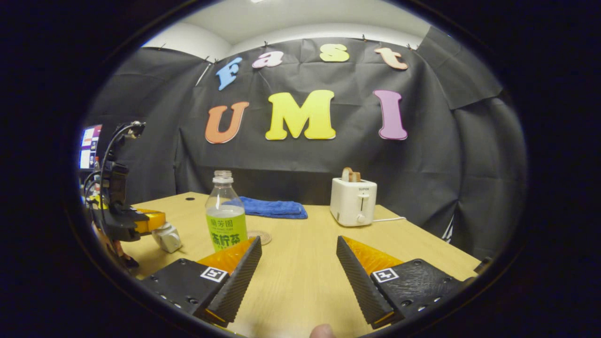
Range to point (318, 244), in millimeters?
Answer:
Approx. 344 millimeters
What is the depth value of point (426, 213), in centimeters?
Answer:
Approx. 54.8 centimeters
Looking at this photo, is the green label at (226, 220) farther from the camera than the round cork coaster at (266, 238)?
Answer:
No
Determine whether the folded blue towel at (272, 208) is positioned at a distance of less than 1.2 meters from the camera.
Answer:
Yes
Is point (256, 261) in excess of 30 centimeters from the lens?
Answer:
No
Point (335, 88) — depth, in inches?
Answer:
Approx. 27.2 inches
